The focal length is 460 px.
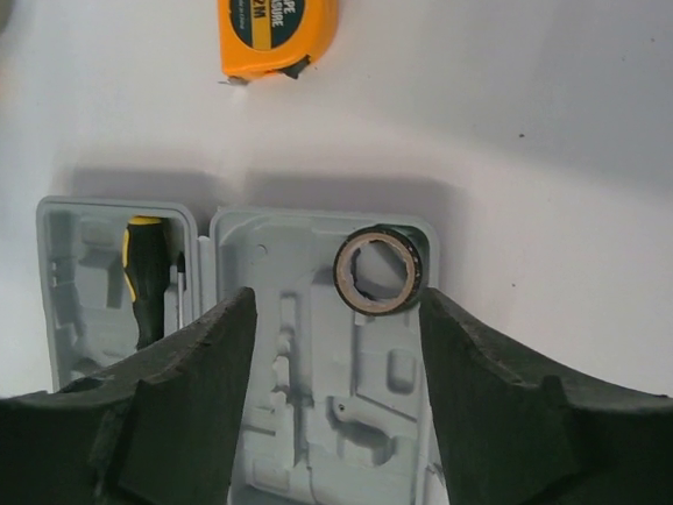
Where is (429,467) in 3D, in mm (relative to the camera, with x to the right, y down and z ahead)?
(51, 117, 249)

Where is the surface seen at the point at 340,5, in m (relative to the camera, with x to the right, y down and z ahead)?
(0.002, -0.122, 0.222)

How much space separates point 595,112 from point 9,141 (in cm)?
35.9

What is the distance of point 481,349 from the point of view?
93 mm

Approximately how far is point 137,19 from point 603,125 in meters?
0.255

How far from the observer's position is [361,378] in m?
0.244

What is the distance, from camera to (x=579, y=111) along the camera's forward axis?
0.196 m

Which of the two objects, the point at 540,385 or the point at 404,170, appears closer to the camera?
the point at 540,385

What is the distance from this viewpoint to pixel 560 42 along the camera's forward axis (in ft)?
0.634

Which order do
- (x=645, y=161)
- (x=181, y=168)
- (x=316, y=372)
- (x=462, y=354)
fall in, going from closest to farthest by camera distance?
(x=462, y=354), (x=645, y=161), (x=316, y=372), (x=181, y=168)

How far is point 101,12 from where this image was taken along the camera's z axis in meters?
0.268

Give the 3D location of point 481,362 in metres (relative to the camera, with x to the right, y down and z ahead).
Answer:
(0.028, 0.021, 0.086)

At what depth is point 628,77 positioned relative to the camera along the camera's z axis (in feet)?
0.616

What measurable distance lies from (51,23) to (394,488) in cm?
34.7

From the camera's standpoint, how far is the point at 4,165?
31.9 cm

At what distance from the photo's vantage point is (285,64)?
21.9cm

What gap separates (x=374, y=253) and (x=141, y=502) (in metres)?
0.170

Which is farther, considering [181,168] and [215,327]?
[181,168]

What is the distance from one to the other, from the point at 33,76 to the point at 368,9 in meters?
0.228

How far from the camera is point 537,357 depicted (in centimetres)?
8.9

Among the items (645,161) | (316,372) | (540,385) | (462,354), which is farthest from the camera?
(316,372)

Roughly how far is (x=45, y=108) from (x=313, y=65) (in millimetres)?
190

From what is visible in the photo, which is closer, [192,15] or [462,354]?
[462,354]
